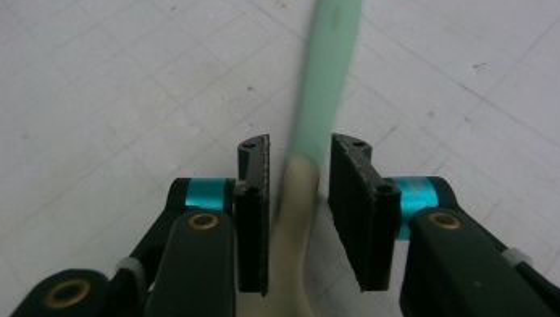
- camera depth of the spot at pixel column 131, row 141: 0.115 m
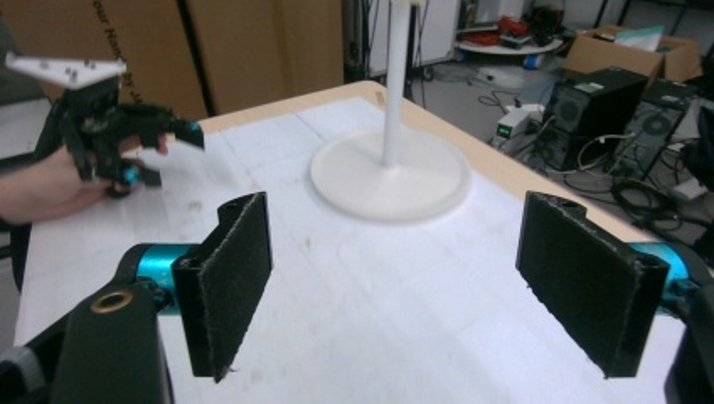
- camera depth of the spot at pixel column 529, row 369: 0.274 m
